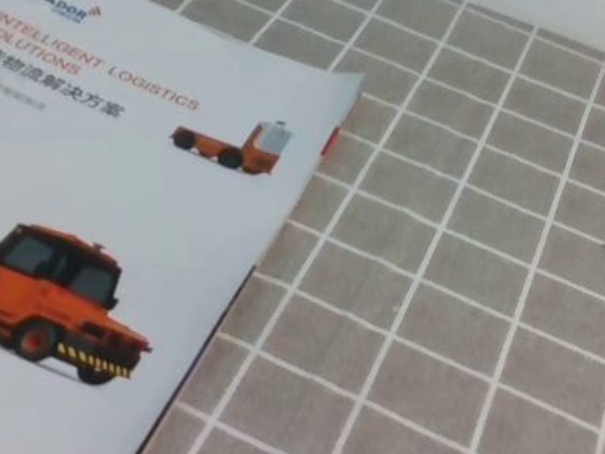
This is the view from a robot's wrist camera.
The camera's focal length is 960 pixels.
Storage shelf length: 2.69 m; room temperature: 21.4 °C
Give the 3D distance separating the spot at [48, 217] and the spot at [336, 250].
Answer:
The Euclidean distance from the spot at [48, 217] to the spot at [336, 250] measures 13.3 cm.
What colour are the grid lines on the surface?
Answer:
White
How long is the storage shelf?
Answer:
The storage shelf is 2.69 m long.
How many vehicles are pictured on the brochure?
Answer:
Two
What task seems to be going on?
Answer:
Viewing a printed brochure
